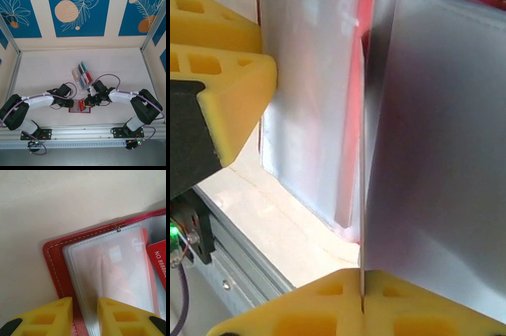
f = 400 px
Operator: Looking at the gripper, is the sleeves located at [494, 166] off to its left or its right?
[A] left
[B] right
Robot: B
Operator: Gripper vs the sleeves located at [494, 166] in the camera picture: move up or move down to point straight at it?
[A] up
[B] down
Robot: A
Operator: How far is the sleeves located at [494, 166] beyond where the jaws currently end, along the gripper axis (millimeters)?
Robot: 18mm.
